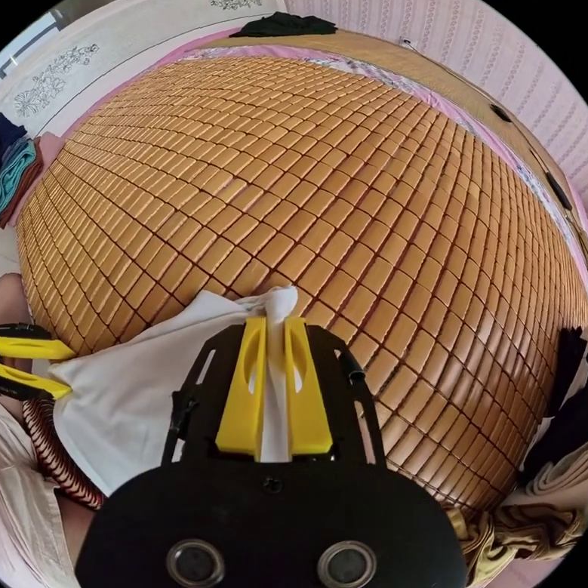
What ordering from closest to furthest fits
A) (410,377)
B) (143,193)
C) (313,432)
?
1. (313,432)
2. (410,377)
3. (143,193)

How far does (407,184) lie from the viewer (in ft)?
0.877

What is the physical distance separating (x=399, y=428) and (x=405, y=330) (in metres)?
0.102

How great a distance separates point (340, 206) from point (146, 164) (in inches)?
13.06

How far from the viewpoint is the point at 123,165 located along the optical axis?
0.917ft

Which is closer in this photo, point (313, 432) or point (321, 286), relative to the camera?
point (313, 432)

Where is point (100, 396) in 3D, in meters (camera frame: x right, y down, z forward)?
(-0.224, 0.114, 0.160)

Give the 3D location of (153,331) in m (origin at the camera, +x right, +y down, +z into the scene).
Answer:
(-0.144, 0.036, 0.185)

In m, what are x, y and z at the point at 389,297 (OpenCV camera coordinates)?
(0.102, 0.001, 0.217)

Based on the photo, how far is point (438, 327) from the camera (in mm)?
207

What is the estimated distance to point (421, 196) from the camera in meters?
0.262

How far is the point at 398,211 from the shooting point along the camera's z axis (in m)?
0.253

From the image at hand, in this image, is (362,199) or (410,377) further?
(362,199)

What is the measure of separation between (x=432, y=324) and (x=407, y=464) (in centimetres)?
15.6

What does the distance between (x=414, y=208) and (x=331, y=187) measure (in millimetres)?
116

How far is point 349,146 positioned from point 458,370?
0.345 metres

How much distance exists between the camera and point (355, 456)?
5.0 cm

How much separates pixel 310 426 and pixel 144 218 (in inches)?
12.45

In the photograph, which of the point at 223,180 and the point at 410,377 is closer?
the point at 410,377

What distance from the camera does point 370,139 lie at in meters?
0.296

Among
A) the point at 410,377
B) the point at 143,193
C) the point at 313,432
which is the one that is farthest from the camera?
the point at 143,193

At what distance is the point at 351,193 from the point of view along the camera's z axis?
26.2 centimetres

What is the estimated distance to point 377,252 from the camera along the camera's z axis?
23.6 cm
